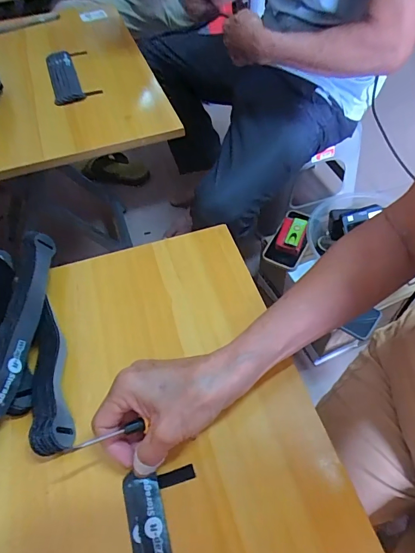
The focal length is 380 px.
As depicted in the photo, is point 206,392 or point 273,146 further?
point 273,146

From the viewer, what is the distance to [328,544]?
0.905ft

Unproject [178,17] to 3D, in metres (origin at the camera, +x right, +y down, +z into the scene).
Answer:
(-0.093, -0.831, 1.203)

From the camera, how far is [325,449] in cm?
30.5

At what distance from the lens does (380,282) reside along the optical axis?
325 millimetres

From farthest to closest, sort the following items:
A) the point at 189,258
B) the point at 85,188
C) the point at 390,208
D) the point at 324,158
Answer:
the point at 85,188, the point at 324,158, the point at 189,258, the point at 390,208

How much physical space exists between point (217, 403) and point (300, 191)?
1.057 meters

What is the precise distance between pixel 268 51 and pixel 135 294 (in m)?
0.540

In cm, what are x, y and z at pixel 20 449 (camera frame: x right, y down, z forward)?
(-15.8, 14.6, 31.8)

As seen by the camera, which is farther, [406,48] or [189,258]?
[406,48]

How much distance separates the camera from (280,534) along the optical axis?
0.282 meters

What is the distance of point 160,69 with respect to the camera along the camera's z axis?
1.034 m

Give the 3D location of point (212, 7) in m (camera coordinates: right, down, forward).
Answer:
(0.009, -0.540, 0.754)

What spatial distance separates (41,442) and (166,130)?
1.516 ft

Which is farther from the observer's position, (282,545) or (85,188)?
(85,188)

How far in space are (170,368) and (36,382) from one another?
0.454 feet

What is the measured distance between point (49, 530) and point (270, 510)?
168 millimetres

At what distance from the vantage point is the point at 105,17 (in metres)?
0.879

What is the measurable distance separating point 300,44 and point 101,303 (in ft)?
1.912

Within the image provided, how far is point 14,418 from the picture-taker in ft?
1.086

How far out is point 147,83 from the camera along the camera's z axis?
0.663 m

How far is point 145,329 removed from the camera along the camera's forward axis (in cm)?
38.9

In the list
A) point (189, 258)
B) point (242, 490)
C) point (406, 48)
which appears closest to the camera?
point (242, 490)
